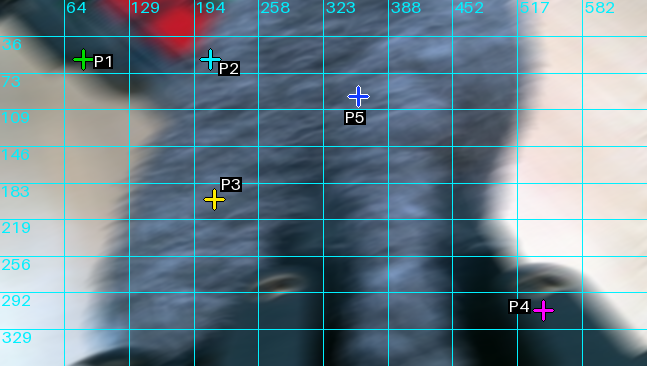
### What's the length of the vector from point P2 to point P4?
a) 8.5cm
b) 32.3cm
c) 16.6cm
a) 8.5cm

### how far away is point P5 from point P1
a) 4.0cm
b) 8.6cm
b) 8.6cm

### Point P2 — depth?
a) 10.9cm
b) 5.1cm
a) 10.9cm

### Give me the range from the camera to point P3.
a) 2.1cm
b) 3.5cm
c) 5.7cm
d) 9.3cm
d) 9.3cm

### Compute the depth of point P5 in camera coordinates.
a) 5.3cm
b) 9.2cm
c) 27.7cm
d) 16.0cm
b) 9.2cm

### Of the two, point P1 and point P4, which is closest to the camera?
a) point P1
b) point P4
b) point P4

